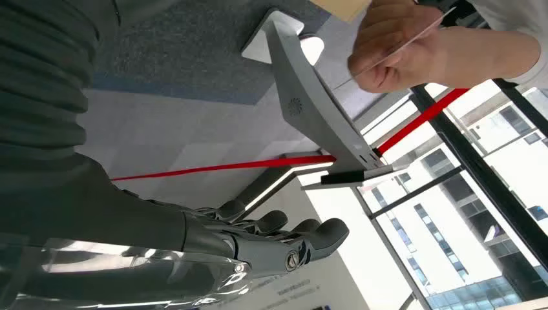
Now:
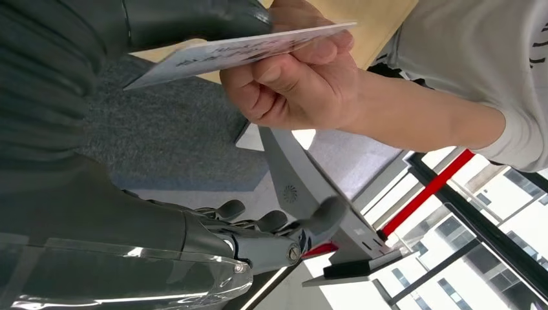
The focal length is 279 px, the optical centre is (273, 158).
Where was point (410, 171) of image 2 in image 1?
[410, 98]
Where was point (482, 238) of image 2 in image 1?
[465, 167]
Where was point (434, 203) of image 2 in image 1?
[427, 132]
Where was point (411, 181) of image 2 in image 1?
[411, 108]
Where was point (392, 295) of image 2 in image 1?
[373, 211]
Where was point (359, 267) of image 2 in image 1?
[354, 177]
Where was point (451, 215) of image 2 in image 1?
[439, 147]
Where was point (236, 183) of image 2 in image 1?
[239, 96]
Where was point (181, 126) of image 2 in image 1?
[186, 28]
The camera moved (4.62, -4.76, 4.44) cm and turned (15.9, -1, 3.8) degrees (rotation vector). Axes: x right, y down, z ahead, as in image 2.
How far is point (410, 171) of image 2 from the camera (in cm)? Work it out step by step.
Match in image 1: (410, 98)
Lens distortion: small
Without the rotation = (410, 98) rotated by (-15.9, 1, -3.8) degrees = (411, 167)
Disparity in y = 167 - 171 = -4 px, too small to triangulate
Depth by eye: about 340.5 cm
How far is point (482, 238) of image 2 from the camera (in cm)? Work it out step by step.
Match in image 1: (465, 167)
Lens distortion: small
Without the rotation = (465, 167) rotated by (-15.9, 1, -3.8) degrees = (484, 234)
Disparity in y = 234 - 238 = -4 px, too small to triangulate
Depth by eye: about 272.4 cm
